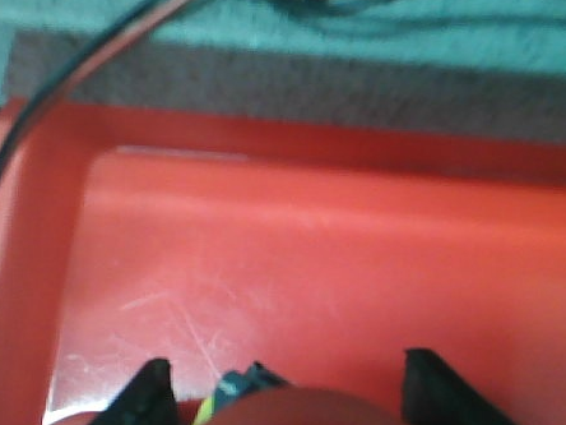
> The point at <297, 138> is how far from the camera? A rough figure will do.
approximately 209mm
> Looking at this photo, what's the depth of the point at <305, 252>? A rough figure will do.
approximately 225mm
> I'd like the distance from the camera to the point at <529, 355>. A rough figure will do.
approximately 215mm
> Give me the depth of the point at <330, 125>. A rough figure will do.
approximately 197mm
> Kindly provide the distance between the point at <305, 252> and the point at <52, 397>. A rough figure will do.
approximately 98mm
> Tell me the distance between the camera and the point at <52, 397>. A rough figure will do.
approximately 207mm
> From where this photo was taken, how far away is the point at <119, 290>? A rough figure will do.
approximately 219mm
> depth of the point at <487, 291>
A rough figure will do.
approximately 222mm
